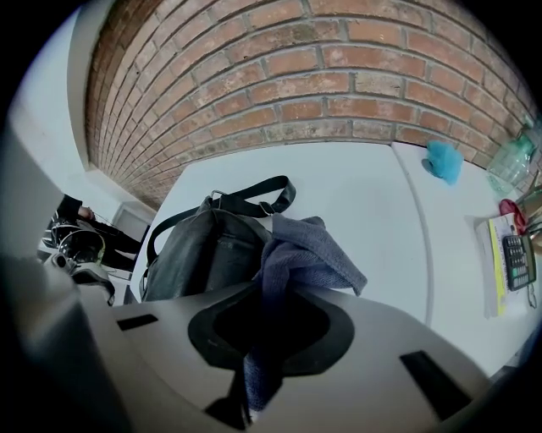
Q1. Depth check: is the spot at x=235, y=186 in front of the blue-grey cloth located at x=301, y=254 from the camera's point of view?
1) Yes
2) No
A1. 2) No

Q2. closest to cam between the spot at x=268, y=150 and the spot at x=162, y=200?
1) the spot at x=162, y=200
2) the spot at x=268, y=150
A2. 2) the spot at x=268, y=150

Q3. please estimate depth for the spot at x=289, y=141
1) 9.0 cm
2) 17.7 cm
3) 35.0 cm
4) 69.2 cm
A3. 3) 35.0 cm

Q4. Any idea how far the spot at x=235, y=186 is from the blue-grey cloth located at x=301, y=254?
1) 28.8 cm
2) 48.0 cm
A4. 1) 28.8 cm

